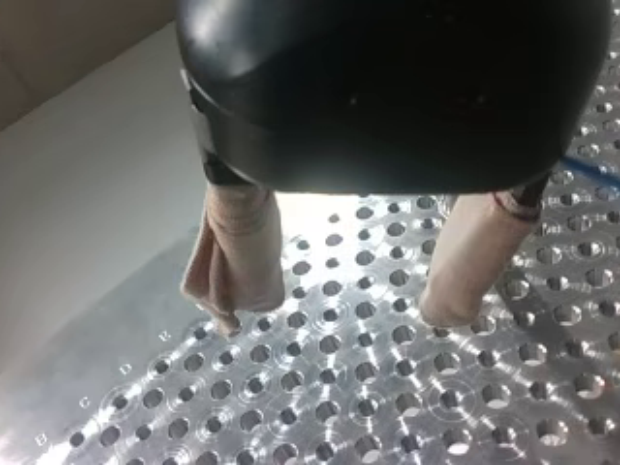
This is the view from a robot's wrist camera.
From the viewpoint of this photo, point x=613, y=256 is 21 cm away.
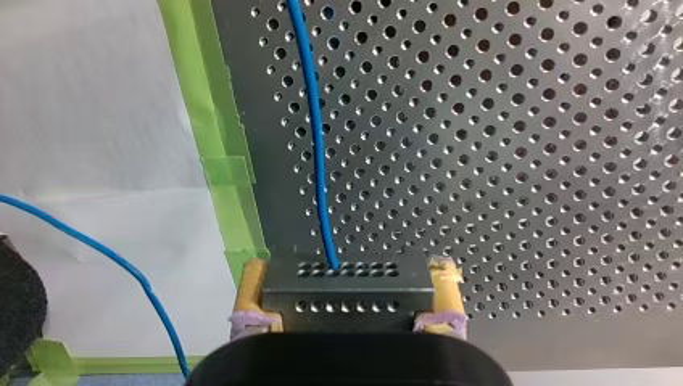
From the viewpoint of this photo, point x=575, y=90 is 34 cm away.
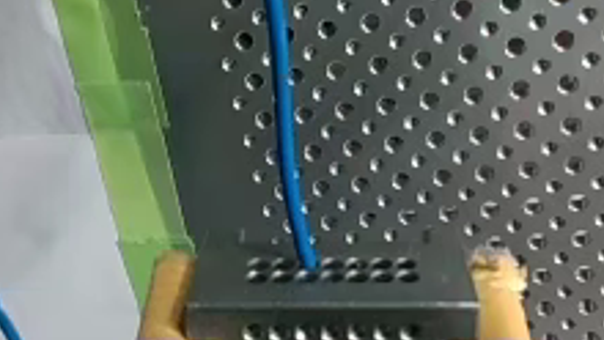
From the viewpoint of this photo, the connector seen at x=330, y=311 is 11 cm away.
